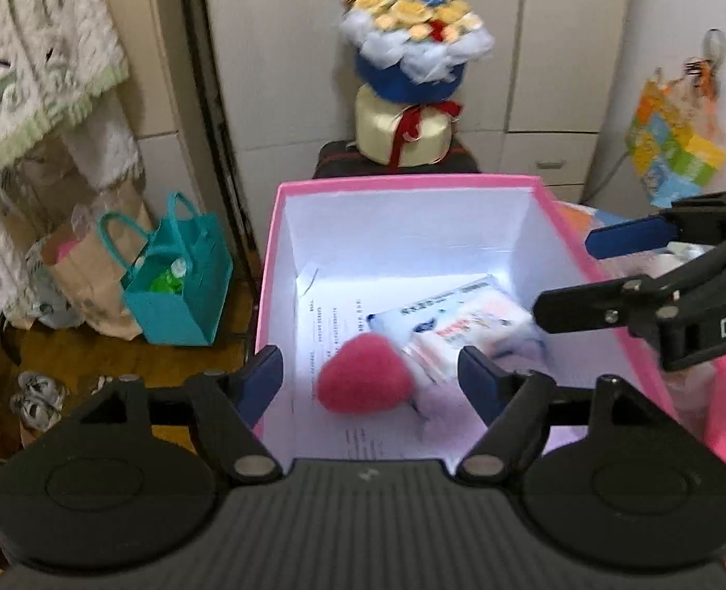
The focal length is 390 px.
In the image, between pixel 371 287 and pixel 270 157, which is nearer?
pixel 371 287

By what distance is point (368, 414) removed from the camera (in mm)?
267

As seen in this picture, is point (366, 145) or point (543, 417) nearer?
point (543, 417)

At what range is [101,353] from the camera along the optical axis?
1.041 meters

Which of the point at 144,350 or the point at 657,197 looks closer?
the point at 657,197

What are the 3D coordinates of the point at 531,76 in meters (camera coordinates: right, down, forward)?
(0.426, -0.539, 0.797)

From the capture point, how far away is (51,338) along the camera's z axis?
3.487 ft

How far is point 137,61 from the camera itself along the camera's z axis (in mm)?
724

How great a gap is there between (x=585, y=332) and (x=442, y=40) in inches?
19.69

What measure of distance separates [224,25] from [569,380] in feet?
2.794

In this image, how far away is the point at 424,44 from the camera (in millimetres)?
496

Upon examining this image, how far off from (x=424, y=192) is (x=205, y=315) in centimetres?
72.0

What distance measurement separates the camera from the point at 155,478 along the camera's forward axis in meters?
0.053

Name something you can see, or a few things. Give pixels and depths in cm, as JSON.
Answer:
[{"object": "pink puff", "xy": [365, 373], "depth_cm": 24.6}]

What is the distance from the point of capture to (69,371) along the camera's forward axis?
978mm

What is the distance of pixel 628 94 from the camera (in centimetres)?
78.4

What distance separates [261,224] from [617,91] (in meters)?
1.103

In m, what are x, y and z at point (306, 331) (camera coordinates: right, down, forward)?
(-0.046, 0.030, 0.315)
